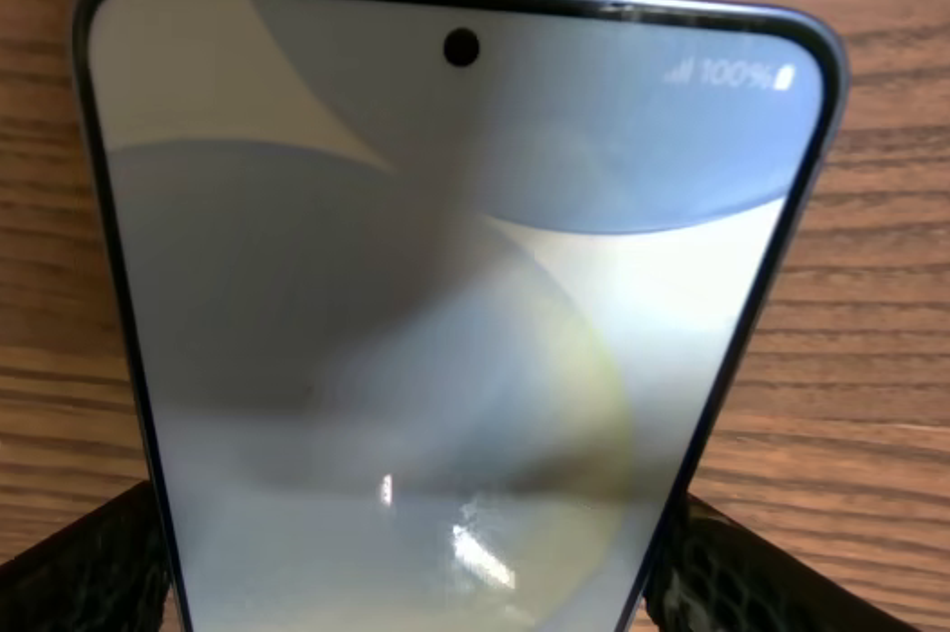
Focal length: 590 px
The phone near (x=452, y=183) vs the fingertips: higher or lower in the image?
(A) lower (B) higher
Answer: B
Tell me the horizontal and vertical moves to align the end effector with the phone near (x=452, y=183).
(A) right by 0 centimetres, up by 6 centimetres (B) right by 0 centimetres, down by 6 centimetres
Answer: A
